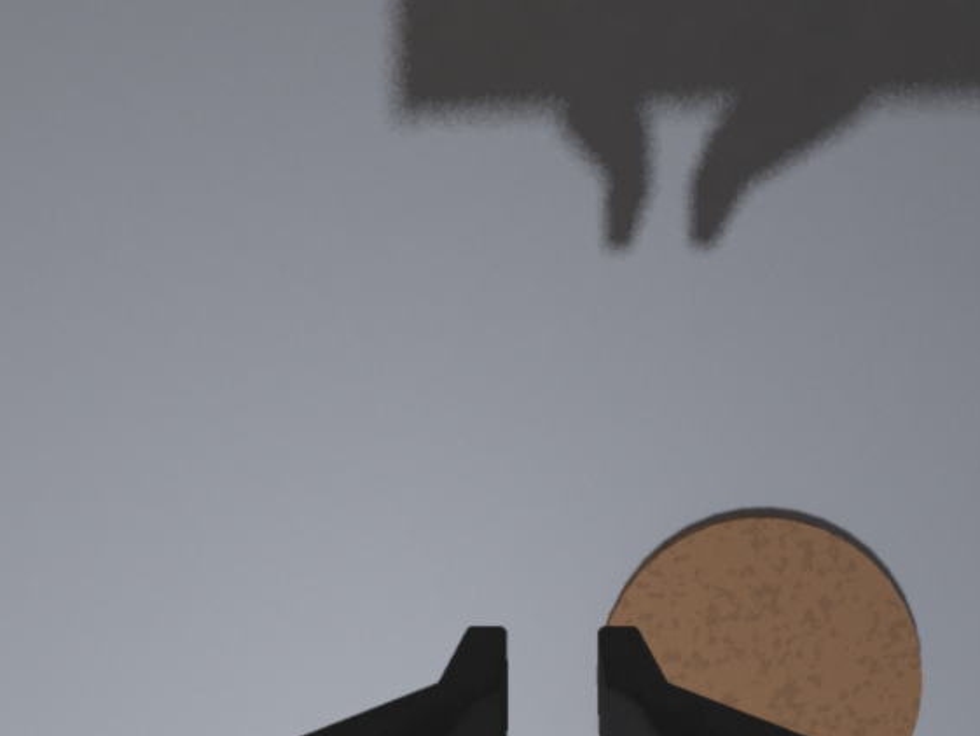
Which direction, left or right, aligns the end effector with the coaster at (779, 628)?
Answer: right
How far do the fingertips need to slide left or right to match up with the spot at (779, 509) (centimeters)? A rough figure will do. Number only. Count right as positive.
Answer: 7
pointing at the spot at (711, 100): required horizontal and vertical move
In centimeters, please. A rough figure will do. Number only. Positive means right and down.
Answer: [5, -12]
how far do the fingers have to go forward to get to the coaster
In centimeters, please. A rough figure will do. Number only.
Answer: 11
